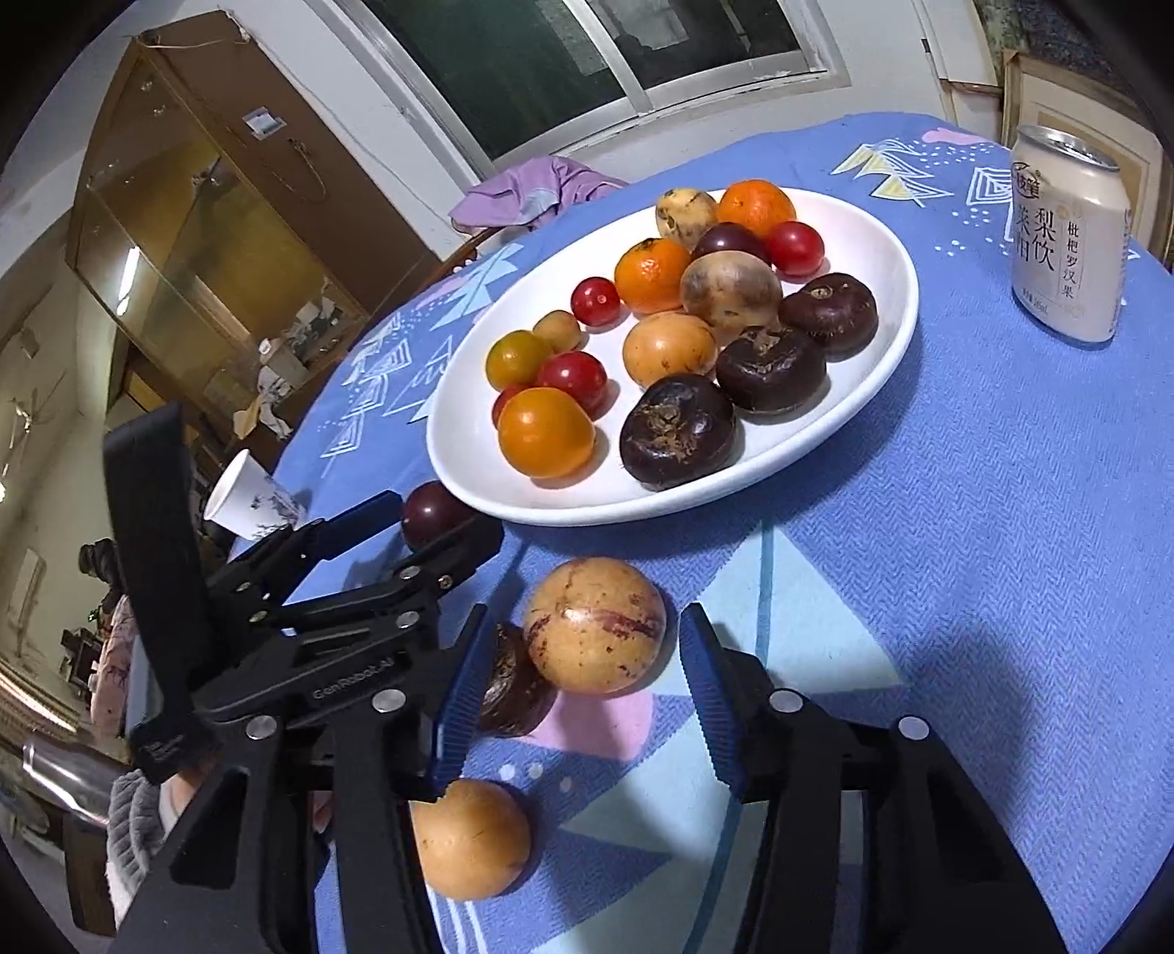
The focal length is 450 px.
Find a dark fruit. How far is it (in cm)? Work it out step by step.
Position in the image: (679, 432)
Opposite edges: (619, 448), (733, 410)
Size in pixels = √((733 - 619)² + (448 - 410)²) = 120 px
Actual size ≈ 4.2 cm
Distance = focal length × actual size / size in pixels = 450 × 4.2 / 120 = 15.8 cm
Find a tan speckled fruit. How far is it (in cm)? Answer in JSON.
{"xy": [593, 624], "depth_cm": 12.2}
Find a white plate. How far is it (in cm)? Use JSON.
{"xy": [470, 465], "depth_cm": 20.2}
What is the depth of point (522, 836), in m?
0.11
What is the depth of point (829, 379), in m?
0.15
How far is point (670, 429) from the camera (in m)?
0.15
